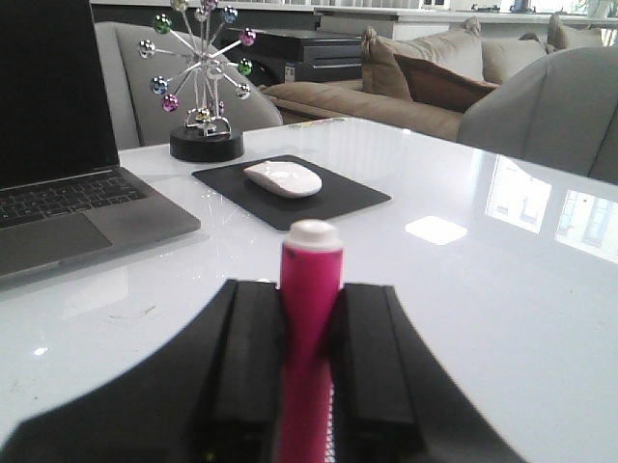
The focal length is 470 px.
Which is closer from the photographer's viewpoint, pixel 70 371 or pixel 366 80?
pixel 70 371

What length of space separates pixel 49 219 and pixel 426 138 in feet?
2.040

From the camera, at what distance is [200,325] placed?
93 millimetres

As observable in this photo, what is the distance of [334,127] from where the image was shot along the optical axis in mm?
890

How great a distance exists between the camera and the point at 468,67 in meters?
2.066

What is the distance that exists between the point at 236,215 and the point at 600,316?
13.39 inches

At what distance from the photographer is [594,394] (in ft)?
0.957

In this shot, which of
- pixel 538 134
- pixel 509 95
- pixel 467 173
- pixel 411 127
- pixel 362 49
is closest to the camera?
pixel 467 173

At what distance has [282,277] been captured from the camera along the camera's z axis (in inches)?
4.37

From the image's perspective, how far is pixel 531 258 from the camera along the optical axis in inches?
17.80

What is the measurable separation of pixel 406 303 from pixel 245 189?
26.8 centimetres

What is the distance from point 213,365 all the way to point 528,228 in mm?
501

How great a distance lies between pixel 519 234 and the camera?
19.60 inches

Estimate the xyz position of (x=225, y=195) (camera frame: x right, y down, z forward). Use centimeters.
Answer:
(-9.8, -1.7, 55.0)

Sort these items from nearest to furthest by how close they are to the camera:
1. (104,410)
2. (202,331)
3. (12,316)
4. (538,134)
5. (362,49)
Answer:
1. (104,410)
2. (202,331)
3. (12,316)
4. (538,134)
5. (362,49)

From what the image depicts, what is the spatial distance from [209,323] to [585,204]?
0.610 meters

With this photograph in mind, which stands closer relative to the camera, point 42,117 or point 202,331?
point 202,331

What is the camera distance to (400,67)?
1552 mm

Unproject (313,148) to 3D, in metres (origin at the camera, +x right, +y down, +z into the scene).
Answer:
(0.006, -0.100, 0.760)

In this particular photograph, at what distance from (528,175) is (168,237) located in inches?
20.25

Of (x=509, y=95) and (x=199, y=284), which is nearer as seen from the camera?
(x=199, y=284)

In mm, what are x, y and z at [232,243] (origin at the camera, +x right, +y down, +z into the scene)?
(-73, 32, 446)

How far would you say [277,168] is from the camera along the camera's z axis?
0.580 metres
